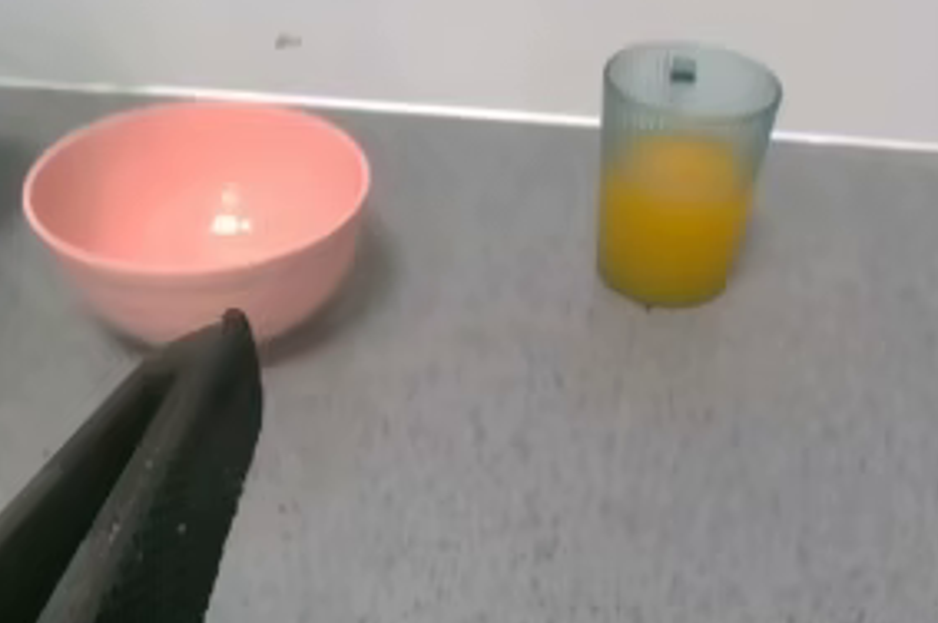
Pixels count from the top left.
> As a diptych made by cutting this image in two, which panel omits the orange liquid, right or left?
left
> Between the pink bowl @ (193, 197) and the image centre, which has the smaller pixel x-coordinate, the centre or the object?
the object
